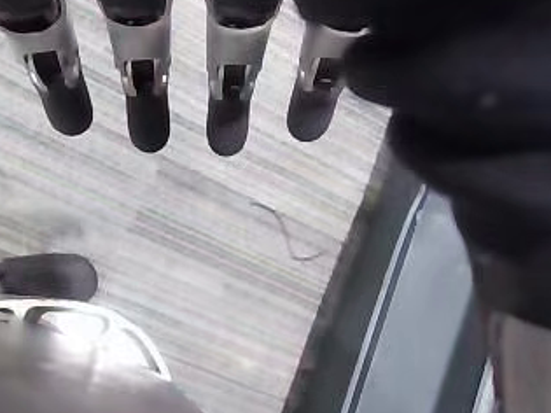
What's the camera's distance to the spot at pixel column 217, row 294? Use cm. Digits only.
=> 61.2
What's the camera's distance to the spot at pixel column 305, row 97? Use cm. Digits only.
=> 16.7
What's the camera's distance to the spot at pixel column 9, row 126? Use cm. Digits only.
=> 53.7
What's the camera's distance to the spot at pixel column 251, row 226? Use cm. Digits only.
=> 63.3
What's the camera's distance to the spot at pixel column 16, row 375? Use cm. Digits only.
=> 11.8
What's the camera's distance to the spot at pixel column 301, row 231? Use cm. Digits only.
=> 65.6
